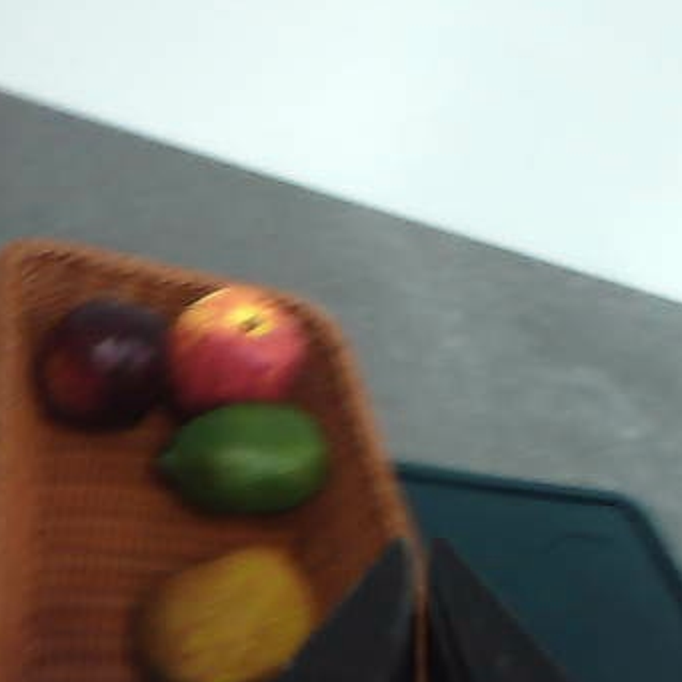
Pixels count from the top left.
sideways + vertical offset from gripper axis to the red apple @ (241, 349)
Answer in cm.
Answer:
Left by 9.4 centimetres; down by 9.3 centimetres.
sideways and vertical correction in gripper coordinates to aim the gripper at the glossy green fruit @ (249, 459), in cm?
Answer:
Left by 8.3 centimetres; down by 13.1 centimetres.
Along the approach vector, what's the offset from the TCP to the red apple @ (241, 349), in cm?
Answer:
33.0 centimetres.
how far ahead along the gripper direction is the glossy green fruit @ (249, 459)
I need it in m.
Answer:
0.283 metres.
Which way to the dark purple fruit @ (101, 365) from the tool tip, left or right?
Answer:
Left.
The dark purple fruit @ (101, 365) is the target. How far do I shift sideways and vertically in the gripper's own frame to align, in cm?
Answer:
Left by 15.3 centimetres; down by 8.8 centimetres.
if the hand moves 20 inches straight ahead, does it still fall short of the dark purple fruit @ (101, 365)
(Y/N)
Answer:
N.
